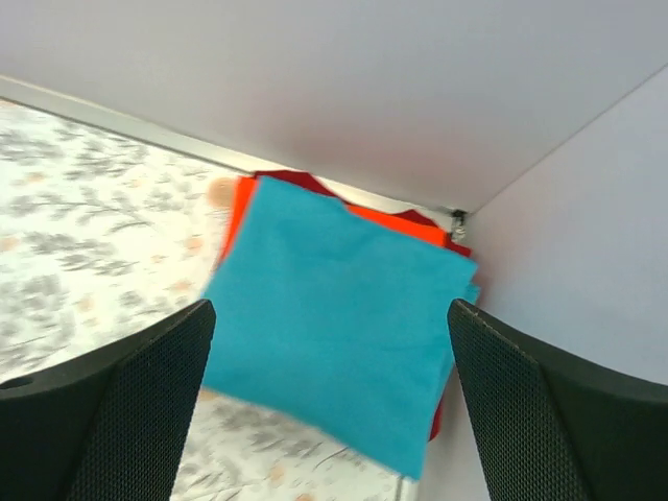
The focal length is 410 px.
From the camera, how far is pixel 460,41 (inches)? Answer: Looks like 11.2 inches.
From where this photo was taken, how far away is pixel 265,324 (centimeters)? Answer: Looks like 35.4 centimeters.
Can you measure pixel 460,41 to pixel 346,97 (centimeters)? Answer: Close to 11.2 centimeters.
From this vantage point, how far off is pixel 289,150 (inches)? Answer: Looks like 18.2 inches.
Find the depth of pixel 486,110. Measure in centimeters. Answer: Estimated at 33.9 centimeters.
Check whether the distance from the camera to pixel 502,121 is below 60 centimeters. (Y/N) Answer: Y
